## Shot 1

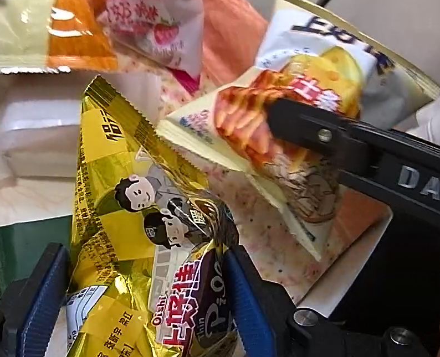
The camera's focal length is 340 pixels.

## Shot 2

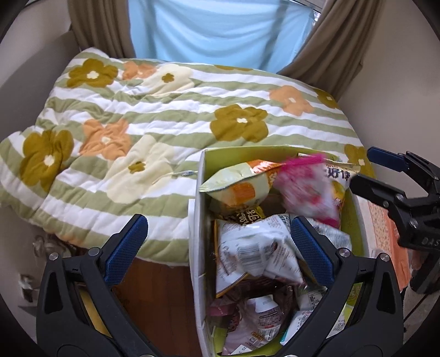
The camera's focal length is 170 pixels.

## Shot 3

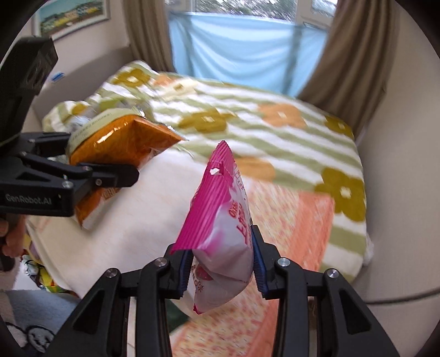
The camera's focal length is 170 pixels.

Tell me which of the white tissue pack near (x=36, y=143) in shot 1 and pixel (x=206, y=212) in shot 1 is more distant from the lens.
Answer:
Checking the white tissue pack near (x=36, y=143) in shot 1 against pixel (x=206, y=212) in shot 1, the farther from the camera turns out to be the white tissue pack near (x=36, y=143) in shot 1.
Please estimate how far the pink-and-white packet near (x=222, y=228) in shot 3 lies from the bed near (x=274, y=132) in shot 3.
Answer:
Measured in 3D, the distance from the pink-and-white packet near (x=222, y=228) in shot 3 to the bed near (x=274, y=132) in shot 3 is 30.6 in.
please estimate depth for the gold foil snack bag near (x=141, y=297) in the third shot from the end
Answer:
The image puts the gold foil snack bag near (x=141, y=297) in the third shot from the end at a depth of 3.6 in.
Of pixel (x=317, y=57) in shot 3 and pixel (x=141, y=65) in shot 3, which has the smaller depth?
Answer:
Of pixel (x=141, y=65) in shot 3 and pixel (x=317, y=57) in shot 3, the one nearer the lens is pixel (x=317, y=57) in shot 3.
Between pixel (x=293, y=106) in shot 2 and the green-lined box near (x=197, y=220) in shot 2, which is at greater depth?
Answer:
Measured from the camera, the farther of pixel (x=293, y=106) in shot 2 and the green-lined box near (x=197, y=220) in shot 2 is pixel (x=293, y=106) in shot 2.
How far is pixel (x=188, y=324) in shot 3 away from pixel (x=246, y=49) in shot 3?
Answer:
distance from pixel (x=188, y=324) in shot 3 to pixel (x=246, y=49) in shot 3 is roughly 62.6 in
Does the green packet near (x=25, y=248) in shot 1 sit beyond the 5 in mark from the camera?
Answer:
Yes.
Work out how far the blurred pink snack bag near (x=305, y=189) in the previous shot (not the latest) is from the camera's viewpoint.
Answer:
Measured from the camera, the blurred pink snack bag near (x=305, y=189) in the previous shot (not the latest) is 8.2 in away.
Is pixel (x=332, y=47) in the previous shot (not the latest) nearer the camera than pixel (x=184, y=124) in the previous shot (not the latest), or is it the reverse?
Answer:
Of pixel (x=332, y=47) in the previous shot (not the latest) and pixel (x=184, y=124) in the previous shot (not the latest), the lower depth value goes to pixel (x=184, y=124) in the previous shot (not the latest).
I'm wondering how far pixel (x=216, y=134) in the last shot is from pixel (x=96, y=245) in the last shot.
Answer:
In the real scene, pixel (x=96, y=245) in the last shot and pixel (x=216, y=134) in the last shot are separated by 24.8 in, point to point.
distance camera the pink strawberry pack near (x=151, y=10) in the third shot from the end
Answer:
The distance between the lens and the pink strawberry pack near (x=151, y=10) in the third shot from the end is 8.2 in.
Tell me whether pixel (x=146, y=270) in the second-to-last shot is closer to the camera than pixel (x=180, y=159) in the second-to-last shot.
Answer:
No.
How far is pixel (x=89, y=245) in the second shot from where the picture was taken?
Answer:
The distance between the camera and pixel (x=89, y=245) in the second shot comes out to 14.5 in.
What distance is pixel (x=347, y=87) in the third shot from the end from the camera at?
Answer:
Pixel (x=347, y=87) in the third shot from the end lies at roughly 5.6 in from the camera.
